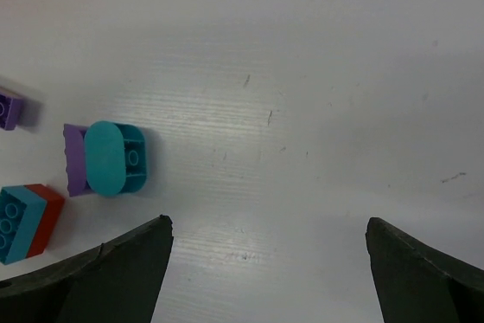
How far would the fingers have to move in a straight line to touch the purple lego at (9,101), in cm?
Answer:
31.5
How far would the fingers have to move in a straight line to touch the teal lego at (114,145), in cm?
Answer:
19.1
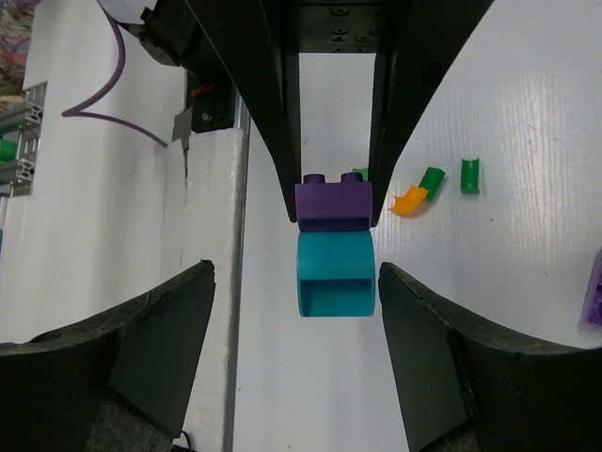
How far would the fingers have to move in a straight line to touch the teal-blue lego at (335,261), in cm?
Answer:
1.6
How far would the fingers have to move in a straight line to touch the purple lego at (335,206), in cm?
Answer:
3.1
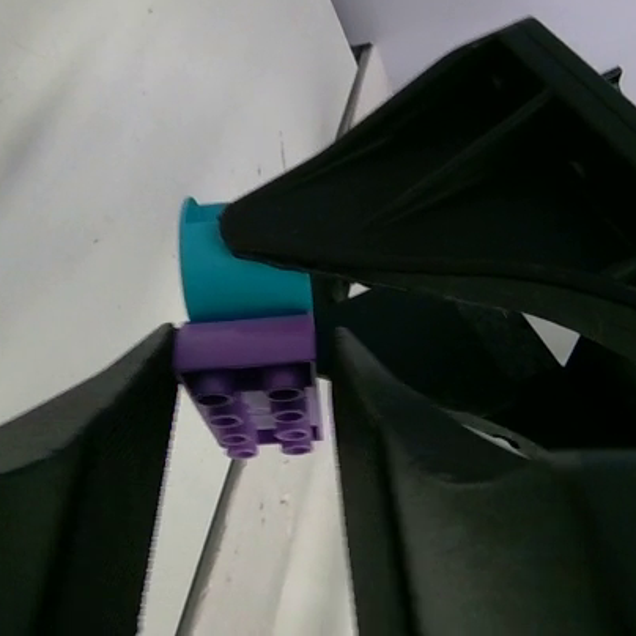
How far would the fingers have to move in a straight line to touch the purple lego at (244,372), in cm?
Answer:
2.3
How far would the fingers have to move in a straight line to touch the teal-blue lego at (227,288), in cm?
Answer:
1.7
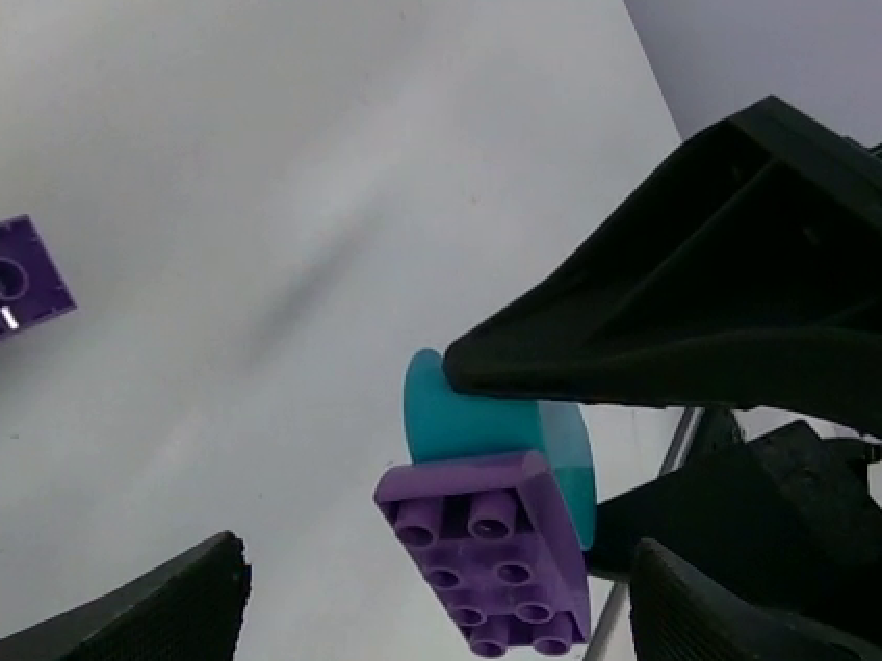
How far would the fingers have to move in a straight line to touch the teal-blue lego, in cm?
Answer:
3.8
